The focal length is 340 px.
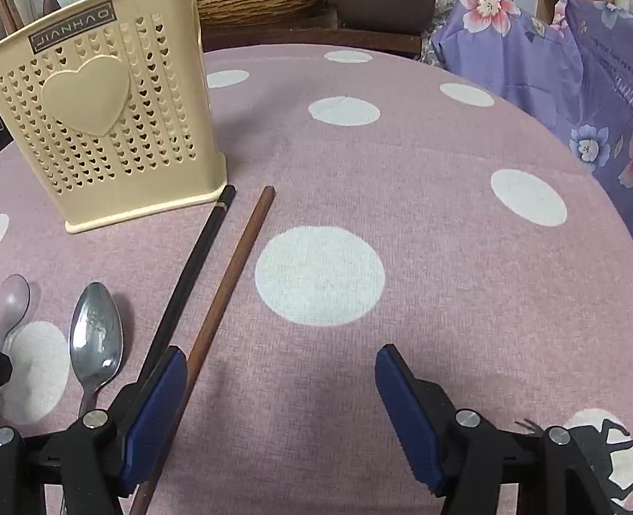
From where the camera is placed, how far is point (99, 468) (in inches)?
1.95

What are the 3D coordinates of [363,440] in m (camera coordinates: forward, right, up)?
(0.128, 0.021, -0.076)

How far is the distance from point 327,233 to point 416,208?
0.212 feet

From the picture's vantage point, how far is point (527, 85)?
53.3cm

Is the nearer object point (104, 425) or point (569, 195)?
point (104, 425)

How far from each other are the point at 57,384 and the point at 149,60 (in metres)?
0.18

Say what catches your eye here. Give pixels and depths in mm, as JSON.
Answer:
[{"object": "beige perforated plastic holder", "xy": [101, 123], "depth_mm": 161}, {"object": "brown wooden chopstick", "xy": [224, 293], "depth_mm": 172}]

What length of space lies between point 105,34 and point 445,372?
0.24 metres

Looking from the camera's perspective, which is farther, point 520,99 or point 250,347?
point 520,99

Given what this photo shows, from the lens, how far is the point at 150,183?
20.5cm

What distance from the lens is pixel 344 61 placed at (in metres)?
0.43

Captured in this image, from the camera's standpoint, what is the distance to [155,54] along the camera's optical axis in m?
0.14

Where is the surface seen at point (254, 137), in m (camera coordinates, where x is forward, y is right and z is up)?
(0.284, -0.053, 0.105)

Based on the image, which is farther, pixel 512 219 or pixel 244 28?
pixel 244 28

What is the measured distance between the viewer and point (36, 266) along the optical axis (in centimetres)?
19.0

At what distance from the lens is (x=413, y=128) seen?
0.965 feet

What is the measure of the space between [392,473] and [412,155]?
229mm

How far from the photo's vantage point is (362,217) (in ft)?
0.71
